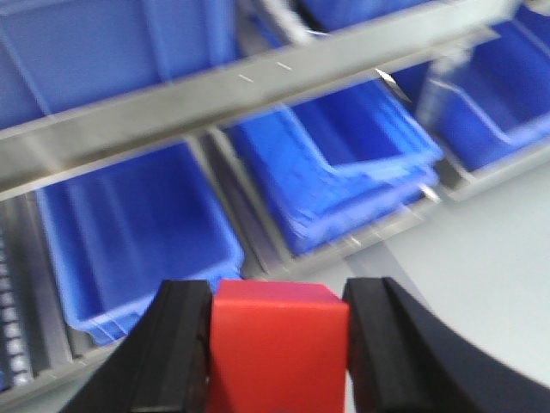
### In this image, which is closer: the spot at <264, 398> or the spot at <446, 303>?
spot at <264, 398>

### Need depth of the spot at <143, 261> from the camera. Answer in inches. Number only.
37.3

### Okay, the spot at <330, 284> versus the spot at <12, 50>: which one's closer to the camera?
spot at <12, 50>

